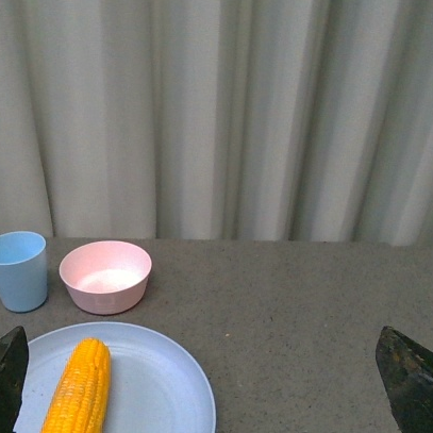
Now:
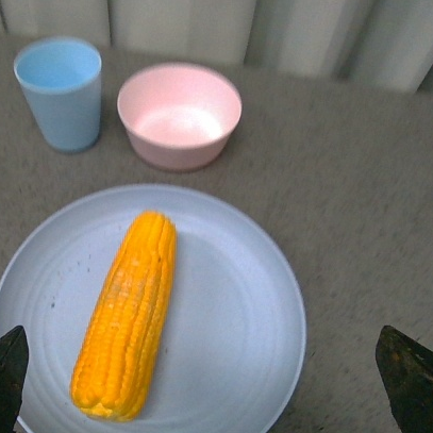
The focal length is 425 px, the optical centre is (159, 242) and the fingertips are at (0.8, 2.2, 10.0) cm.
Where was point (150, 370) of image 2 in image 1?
out of view
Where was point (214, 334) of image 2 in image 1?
[147, 427]
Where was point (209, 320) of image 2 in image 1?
[142, 417]
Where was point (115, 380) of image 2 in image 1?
out of view
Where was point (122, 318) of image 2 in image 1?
[68, 411]
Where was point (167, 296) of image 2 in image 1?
[105, 396]
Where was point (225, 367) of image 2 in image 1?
out of view
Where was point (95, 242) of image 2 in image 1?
[46, 373]
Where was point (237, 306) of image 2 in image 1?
[165, 403]
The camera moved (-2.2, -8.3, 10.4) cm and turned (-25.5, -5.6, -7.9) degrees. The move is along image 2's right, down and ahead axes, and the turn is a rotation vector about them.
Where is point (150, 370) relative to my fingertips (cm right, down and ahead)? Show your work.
Match in image 1: out of view, so can't triangulate
Depth ≈ 27.4 cm
Right of the camera = (x − centre x) × depth / focal length = (150 − 159) × 27.4 / 425 = -0.6 cm
Down from the camera = (y − centre y) × depth / focal length = (370 − 242) × 27.4 / 425 = 8.3 cm
From the fingertips = (right, down, depth) − fingertips = (-0.6, 8.3, 27.4) − (0.8, 2.2, 10.0) = (-1.4, 6.1, 17.4) cm
Between the fingers? no
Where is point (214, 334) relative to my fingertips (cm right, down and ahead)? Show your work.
Match in image 1: (147, 427)
Lens distortion: small
With the camera's turn undone = (147, 427) rotated by (25.5, 5.6, 7.9) degrees = (178, 227)
Disparity in y = 227 − 334 = -107 px
Pixels from centre = 227 − 242 = -15 px
Depth = (focal length × move down − pixels from centre × move ahead) / disparity = (425 × (-8.3) − (-15) × 10.4) / (-107) = (-3527.5 − (-156)) / (-107) = -3371.5 / (-107) = 31.5 cm
Right of the camera = (x − centre x) × depth / focal length = (214 − 159) × 31.5 / 425 = 4.1 cm
Down from the camera = (y − centre y) × depth / focal length = (334 − 242) × 31.5 / 425 = 6.8 cm
From the fingertips = (right, down, depth) − fingertips = (4.1, 6.8, 31.5) − (0.8, 2.2, 10.0) = (3.3, 4.6, 21.5) cm
Between the fingers? no
